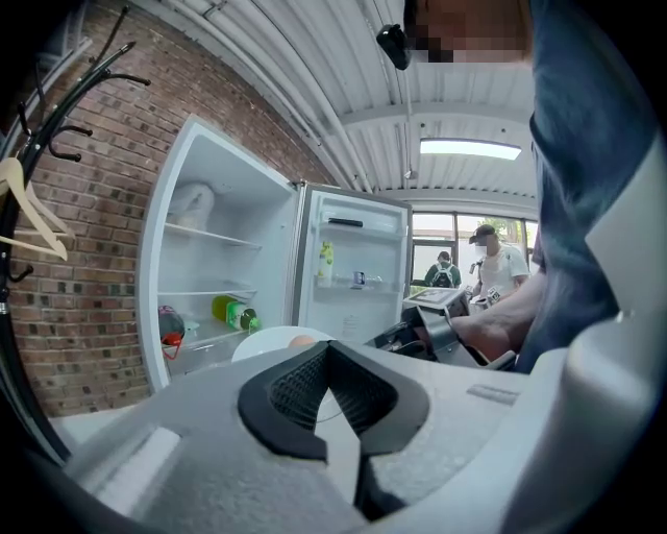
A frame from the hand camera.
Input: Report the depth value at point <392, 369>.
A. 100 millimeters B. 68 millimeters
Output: B.
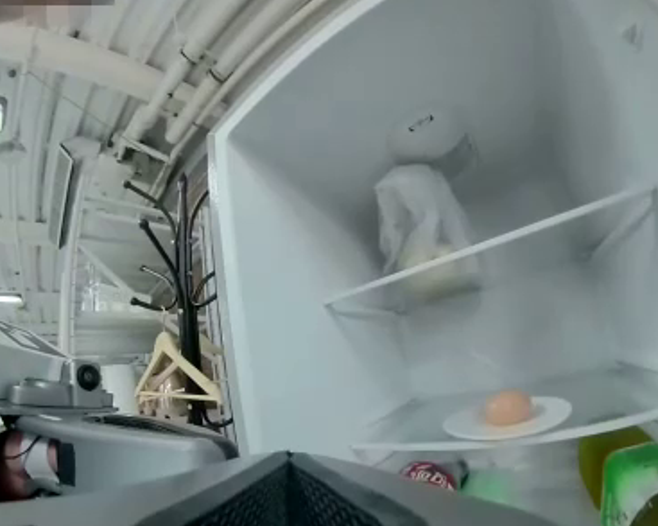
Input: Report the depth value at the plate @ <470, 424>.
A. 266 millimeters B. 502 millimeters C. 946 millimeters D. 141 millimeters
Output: A.
